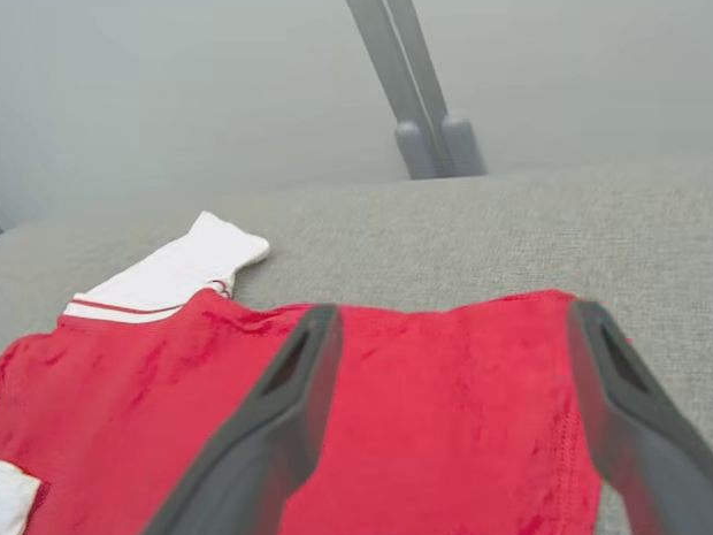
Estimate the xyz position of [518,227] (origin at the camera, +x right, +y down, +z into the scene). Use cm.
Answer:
(10.6, -2.6, 36.1)

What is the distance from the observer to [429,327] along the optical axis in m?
0.32

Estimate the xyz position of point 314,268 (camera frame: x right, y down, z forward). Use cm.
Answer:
(-2.8, 0.1, 40.7)

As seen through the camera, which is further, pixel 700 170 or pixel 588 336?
pixel 700 170

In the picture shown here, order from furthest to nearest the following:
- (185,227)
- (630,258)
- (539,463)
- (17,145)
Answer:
(17,145), (185,227), (630,258), (539,463)

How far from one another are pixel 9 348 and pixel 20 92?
70.5 cm

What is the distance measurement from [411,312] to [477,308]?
4.6 cm

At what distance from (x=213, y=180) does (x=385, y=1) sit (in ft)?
1.53

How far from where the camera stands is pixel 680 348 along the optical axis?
0.826ft

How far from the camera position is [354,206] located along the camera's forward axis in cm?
45.6

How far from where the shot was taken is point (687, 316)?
26.2cm

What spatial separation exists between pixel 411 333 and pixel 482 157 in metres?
0.52

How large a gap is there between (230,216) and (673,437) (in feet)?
1.57

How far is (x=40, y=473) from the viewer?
0.37 m

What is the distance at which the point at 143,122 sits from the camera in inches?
37.72

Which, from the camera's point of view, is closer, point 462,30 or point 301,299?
point 301,299

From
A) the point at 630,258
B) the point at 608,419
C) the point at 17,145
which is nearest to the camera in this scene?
the point at 608,419

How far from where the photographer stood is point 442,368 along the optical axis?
0.29m

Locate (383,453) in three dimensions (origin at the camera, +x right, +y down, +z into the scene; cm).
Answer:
(1.4, 9.1, 27.7)

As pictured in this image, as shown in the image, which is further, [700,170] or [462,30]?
[462,30]

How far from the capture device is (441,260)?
363 millimetres

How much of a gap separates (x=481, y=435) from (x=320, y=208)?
0.862ft

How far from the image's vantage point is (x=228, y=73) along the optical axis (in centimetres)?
82.3
